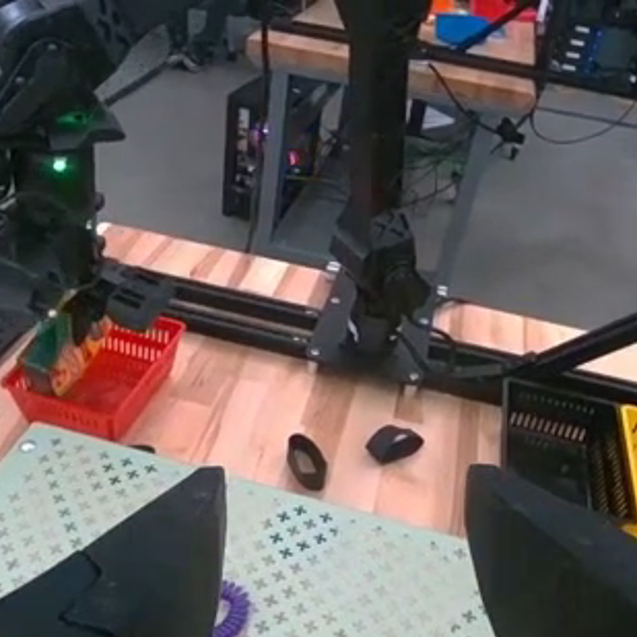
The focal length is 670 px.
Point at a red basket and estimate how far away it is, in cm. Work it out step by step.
Location: (97, 411)
Edge pixels: (29, 419), (173, 359)
Span in pixels = √((173 - 29)² + (419 - 359)²) = 156 px
Real span ≈ 14.2 cm
Depth = focal length × real span / span in pixels = 670 × 14.2 / 156 = 61.0 cm
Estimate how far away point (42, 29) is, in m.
0.393
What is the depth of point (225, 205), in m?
2.702
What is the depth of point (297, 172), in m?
2.704
